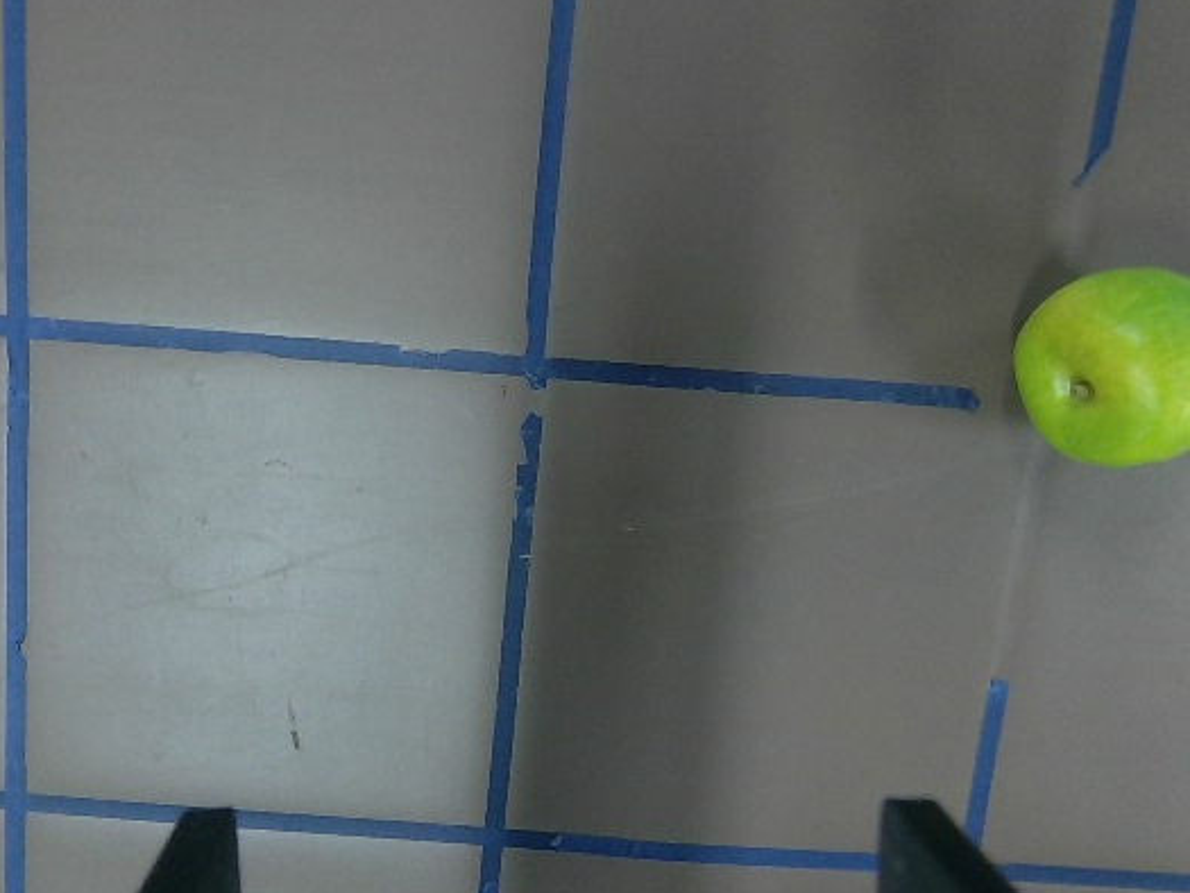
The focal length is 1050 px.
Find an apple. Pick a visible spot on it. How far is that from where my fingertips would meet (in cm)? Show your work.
Where the fingertips would meet: pixel (552, 825), depth ≈ 16.0 cm
Apple: pixel (1102, 352), depth ≈ 42.1 cm
Forward = object depth - fingertip depth = 42.1 - 16.0 = 26.1 cm
Right of the fingertips ≈ 24.1 cm
Down from the fingertips ≈ -9.6 cm
Total distance = sqrt(forward^2 + right^2 + down^2) = sqrt(26.1^2 + 24.1^2 + (-9.6)^2) = 36.8 cm
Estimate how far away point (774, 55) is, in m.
0.459
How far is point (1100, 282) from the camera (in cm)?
43.2
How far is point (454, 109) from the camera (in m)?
0.464
